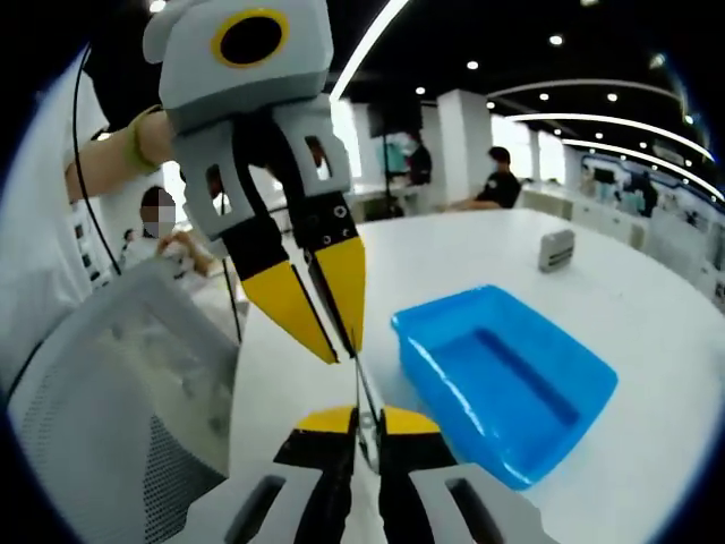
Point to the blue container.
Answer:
(452, 384)

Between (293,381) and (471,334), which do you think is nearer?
(293,381)

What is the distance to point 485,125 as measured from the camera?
2860mm

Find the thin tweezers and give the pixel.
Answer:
[360, 391]

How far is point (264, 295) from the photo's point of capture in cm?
8.3

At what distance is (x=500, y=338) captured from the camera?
0.218 m

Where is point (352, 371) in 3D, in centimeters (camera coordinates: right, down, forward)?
(-1.3, 7.7, 22.0)

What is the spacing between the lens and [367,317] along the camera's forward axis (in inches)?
11.67

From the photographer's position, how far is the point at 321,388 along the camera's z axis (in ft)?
0.665

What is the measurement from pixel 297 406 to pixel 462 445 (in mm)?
137

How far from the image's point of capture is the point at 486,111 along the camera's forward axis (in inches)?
108.05

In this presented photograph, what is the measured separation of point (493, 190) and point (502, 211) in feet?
3.775

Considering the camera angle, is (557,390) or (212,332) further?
(212,332)

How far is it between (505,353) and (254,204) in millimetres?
238

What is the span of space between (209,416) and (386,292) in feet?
0.911

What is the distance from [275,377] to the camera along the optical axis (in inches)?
8.52

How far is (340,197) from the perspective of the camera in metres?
0.094

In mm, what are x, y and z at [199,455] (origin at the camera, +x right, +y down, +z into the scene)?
(-143, 143, 132)

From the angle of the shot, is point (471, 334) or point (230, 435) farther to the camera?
point (471, 334)
